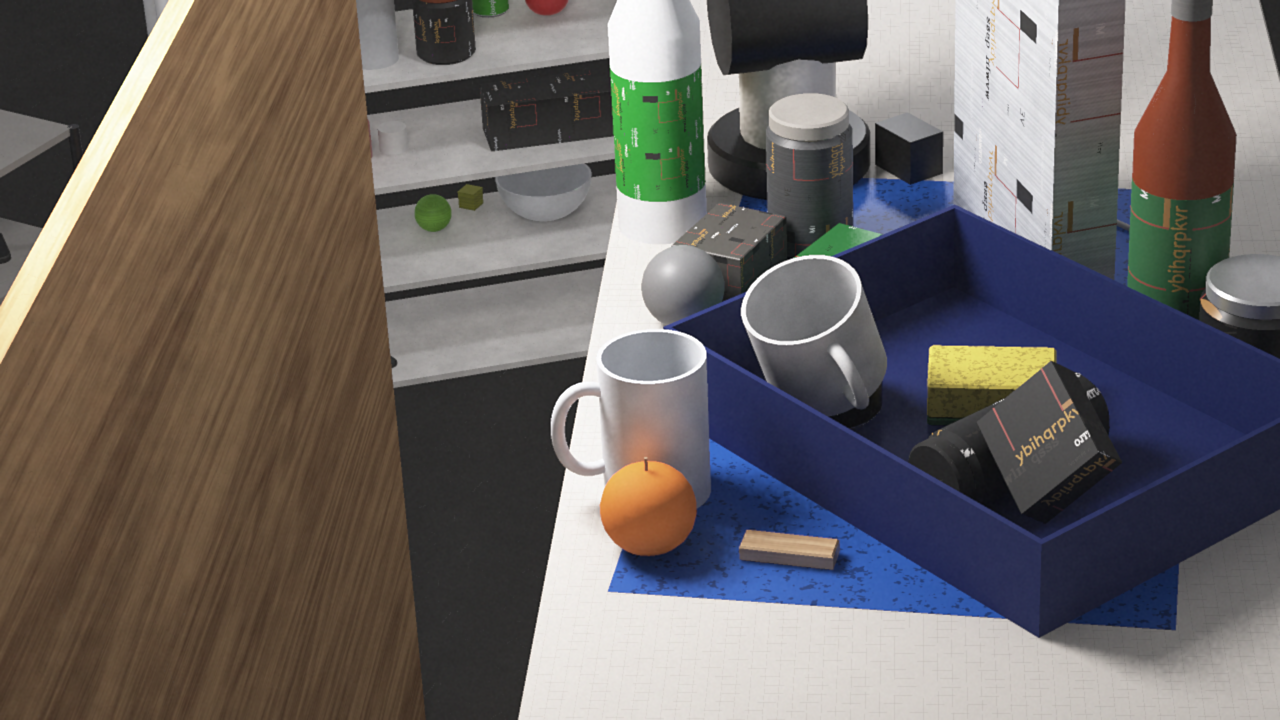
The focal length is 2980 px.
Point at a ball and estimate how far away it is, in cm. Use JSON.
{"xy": [681, 283], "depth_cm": 234.9}
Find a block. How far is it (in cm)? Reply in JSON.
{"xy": [909, 148], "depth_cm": 258.2}
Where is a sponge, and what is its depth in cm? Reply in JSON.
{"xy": [977, 377], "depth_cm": 222.8}
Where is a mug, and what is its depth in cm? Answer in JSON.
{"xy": [646, 407], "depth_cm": 210.2}
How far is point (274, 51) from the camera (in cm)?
266.9
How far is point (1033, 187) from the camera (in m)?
2.361
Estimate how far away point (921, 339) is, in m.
2.354
